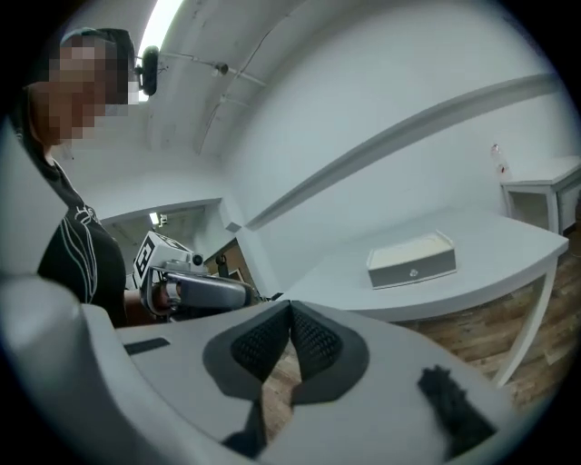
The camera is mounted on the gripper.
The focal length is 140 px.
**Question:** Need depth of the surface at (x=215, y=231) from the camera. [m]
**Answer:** 2.98

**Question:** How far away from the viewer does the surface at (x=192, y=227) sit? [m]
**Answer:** 4.19

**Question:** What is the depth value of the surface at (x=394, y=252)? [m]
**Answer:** 0.34

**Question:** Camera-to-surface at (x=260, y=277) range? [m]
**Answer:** 2.07

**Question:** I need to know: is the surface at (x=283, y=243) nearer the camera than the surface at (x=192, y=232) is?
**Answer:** yes

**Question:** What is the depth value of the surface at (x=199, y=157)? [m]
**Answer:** 1.87

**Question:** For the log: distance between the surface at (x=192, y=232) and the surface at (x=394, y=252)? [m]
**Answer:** 5.58

